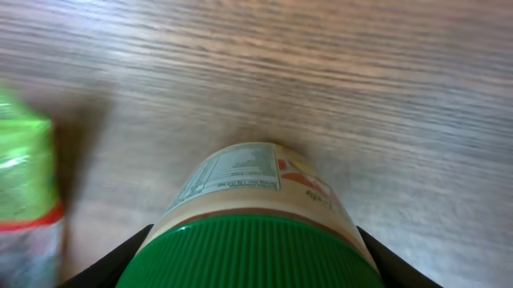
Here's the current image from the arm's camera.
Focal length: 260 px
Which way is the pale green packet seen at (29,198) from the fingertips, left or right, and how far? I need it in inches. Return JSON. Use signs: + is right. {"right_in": -4.2}
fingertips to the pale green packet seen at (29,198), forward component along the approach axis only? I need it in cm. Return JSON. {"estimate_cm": 2.8}
